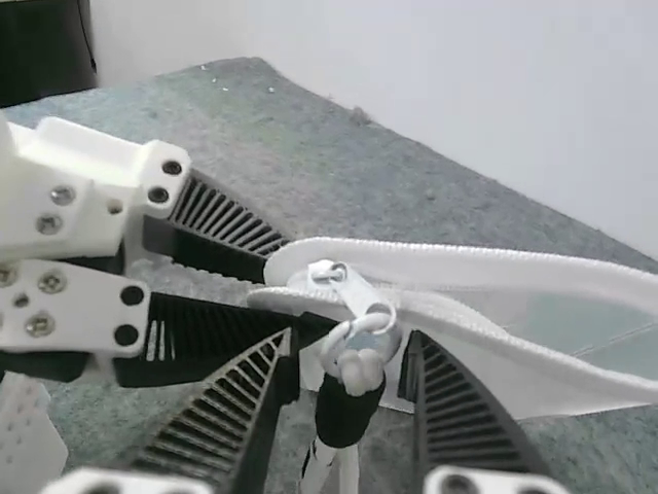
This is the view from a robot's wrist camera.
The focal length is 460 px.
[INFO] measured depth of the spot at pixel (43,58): 48 inches.
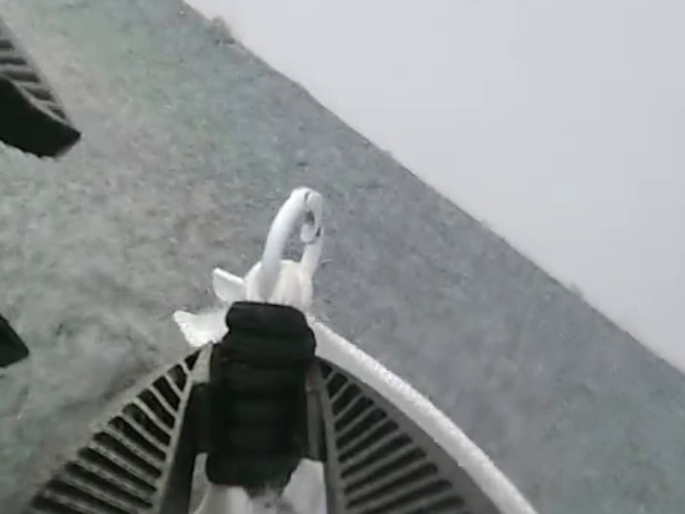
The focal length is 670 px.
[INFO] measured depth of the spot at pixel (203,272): 17 inches.
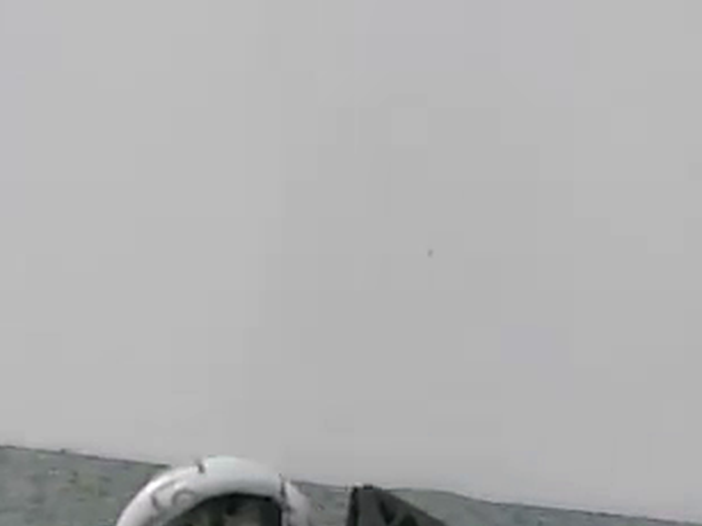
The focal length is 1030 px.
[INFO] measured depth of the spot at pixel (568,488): 24 inches.
